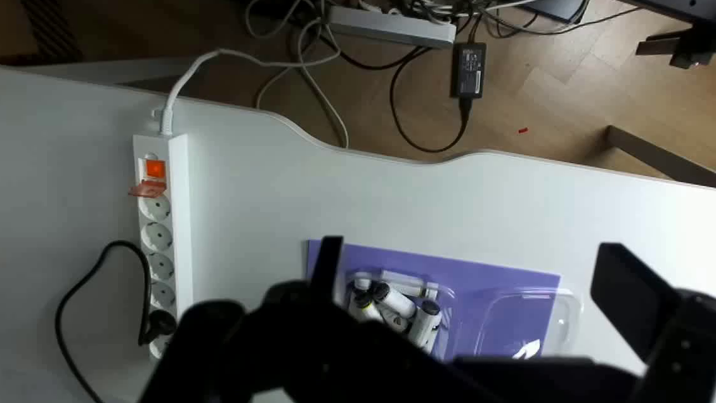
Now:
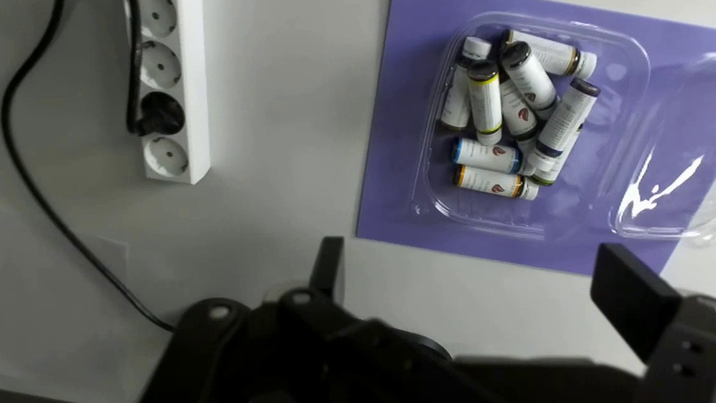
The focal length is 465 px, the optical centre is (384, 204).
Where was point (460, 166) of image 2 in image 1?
hidden
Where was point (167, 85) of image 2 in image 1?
[166, 305]
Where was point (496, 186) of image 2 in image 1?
hidden
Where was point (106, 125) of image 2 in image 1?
[125, 321]
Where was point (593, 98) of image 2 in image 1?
[434, 315]
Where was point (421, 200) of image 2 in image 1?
hidden
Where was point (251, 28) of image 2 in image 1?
[222, 265]
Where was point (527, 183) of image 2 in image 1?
hidden
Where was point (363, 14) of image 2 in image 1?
[292, 258]
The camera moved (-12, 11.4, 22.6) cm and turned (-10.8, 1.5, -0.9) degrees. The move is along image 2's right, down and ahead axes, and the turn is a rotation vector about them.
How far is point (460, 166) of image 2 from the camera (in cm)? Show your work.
Match in image 1: hidden, so can't triangulate
Estimated depth ≈ 43.6 cm
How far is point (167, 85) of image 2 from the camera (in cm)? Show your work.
Match in image 1: (166, 305)
Lens distortion: small
With the camera's turn undone = (166, 305) rotated by (10.8, -1.5, 0.9) degrees = (155, 213)
Shift in y = 213 − 85 = 128 px
Pixels from centre = 213 − 204 = 9 px
Depth = (focal length × move down − pixels from centre × move ahead) ÷ shift = (465 × 11.4 − 9 × 22.6) ÷ 128 = (5301 − 203.4) ÷ 128 = 5097.6 ÷ 128 = 39.8 cm
